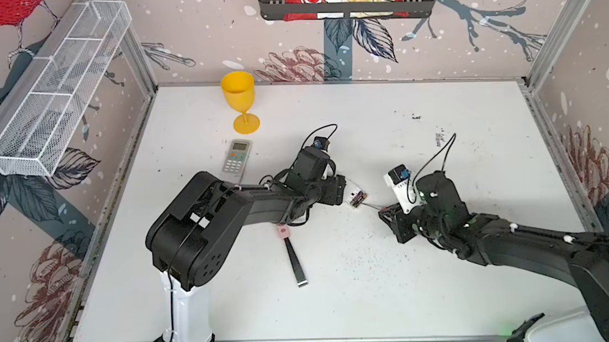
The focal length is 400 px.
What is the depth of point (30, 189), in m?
0.780
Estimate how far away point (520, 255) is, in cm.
57.1
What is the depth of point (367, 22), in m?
1.131
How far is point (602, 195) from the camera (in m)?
0.981
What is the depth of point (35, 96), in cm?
73.8
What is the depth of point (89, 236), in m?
0.969
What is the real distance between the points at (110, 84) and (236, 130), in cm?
35.2
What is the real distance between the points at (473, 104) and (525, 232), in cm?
66.9
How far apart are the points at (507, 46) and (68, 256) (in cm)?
125.9
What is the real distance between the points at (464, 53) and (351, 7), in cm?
48.3
